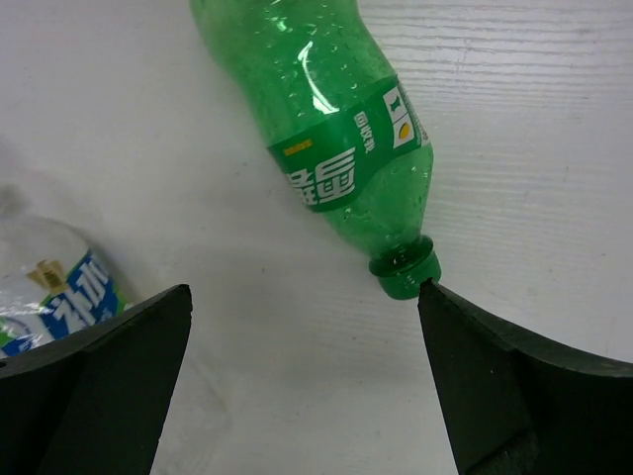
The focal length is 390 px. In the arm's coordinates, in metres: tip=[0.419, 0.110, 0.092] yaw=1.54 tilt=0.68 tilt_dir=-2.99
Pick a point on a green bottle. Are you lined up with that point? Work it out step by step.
Green bottle: pixel (346, 138)
Spot straight below the gripper: (326, 251)
Gap right in the image ≈ 0.015 m
Gap up in the image ≈ 0.056 m
Image right, in the arm's axes = (cos(yaw), sin(yaw)) = (cos(1.54), sin(1.54)) = (0.031, 1.000)
Image up, in the arm's axes = (-sin(yaw), cos(yaw)) = (-1.000, 0.031)
Move = gap right × image right + gap up × image up = 0.015 × (0.031, 1.000) + 0.056 × (-1.000, 0.031) = (-0.056, 0.017) m
Target = tip + move = (0.419, 0.110) + (-0.056, 0.017) = (0.363, 0.127) m
Length of the move = √((-0.056)² + 0.017²) = 0.059 m
Lined up (within 0.02 m)? 0.059 ≥ 0.02, so no
